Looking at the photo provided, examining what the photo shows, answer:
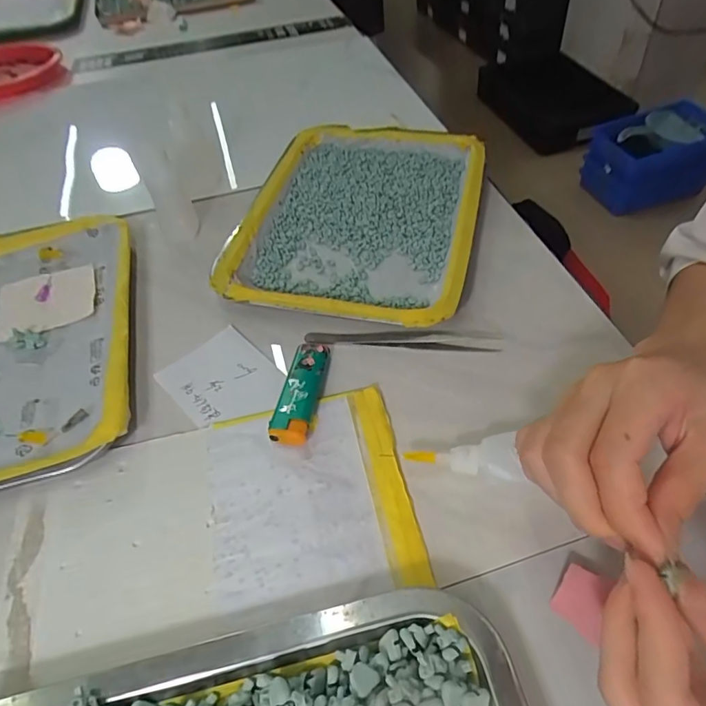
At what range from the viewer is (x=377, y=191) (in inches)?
18.52

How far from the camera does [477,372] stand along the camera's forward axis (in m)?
0.34

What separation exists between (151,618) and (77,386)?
0.568 ft

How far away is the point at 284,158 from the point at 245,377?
0.25 m

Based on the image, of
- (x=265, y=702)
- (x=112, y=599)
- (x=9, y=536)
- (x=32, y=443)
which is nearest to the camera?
(x=265, y=702)

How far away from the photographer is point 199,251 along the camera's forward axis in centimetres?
44.6

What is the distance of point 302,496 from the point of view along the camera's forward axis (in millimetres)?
284

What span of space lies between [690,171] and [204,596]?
2.22m

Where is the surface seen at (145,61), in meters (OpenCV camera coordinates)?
(-0.297, -0.420, 0.777)

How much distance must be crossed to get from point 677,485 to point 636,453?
26 mm

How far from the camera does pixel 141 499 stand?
0.30 metres

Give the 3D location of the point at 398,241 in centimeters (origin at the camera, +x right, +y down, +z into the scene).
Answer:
(3.9, -9.3, 43.0)

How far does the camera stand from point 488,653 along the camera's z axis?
21.2 cm

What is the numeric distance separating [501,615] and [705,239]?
271 millimetres

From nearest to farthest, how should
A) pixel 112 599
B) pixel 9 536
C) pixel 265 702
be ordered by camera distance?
pixel 265 702
pixel 112 599
pixel 9 536

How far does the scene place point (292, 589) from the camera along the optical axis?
25.2cm

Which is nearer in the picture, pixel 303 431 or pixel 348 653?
pixel 348 653

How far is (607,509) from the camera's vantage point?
0.18 meters

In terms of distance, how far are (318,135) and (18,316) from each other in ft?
1.05

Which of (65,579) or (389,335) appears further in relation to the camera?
(389,335)

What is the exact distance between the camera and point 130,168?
1853mm

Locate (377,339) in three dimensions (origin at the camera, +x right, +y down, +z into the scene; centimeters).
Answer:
(1.8, -0.9, 35.9)
